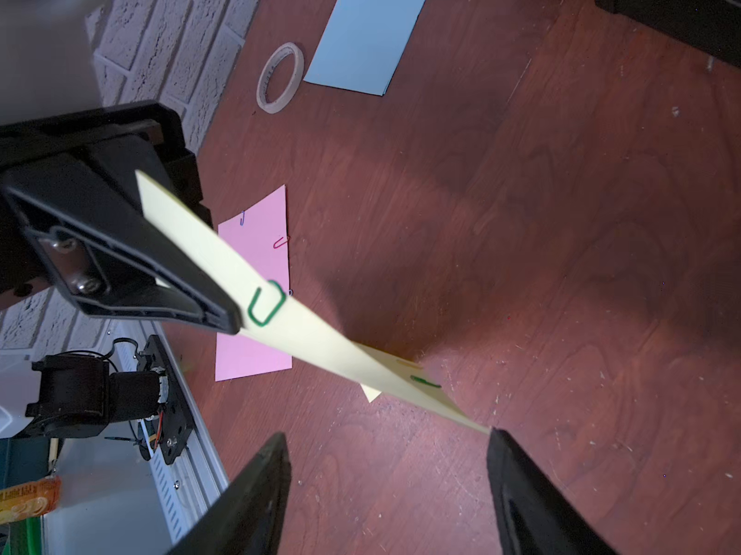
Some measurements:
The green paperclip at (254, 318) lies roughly 0.070 metres from the fingertips.
